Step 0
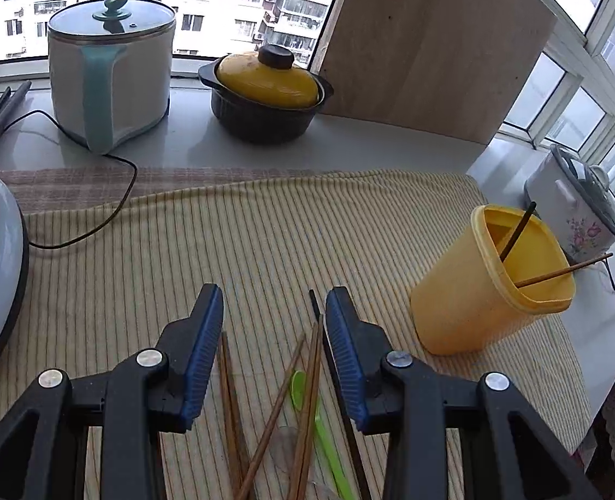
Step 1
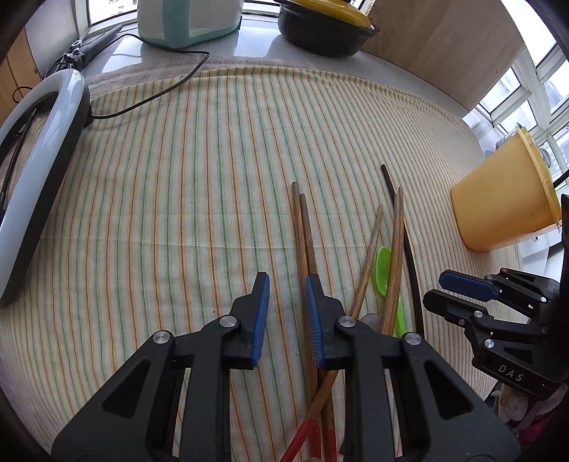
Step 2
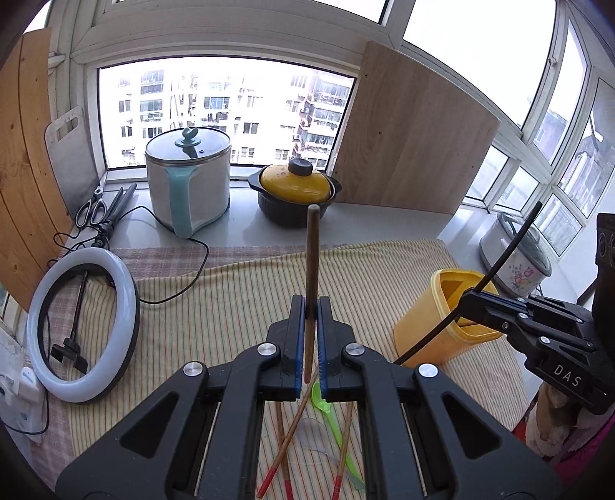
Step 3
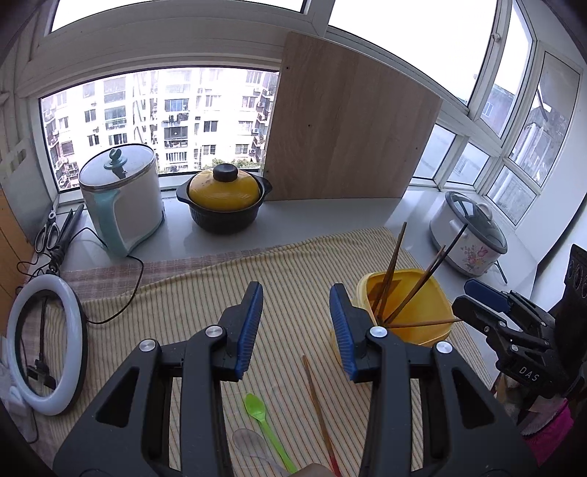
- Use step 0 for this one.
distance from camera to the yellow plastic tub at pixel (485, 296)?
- 260 millimetres
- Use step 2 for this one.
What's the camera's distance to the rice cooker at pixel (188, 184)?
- 320 millimetres
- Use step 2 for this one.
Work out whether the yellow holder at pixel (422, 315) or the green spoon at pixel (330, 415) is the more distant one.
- The yellow holder
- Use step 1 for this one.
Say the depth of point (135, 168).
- 131 millimetres
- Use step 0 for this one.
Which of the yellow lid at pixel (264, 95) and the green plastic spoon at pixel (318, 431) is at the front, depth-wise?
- The green plastic spoon
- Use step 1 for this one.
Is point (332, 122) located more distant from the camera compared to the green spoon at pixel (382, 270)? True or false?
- True
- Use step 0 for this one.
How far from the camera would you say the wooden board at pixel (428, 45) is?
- 498 millimetres
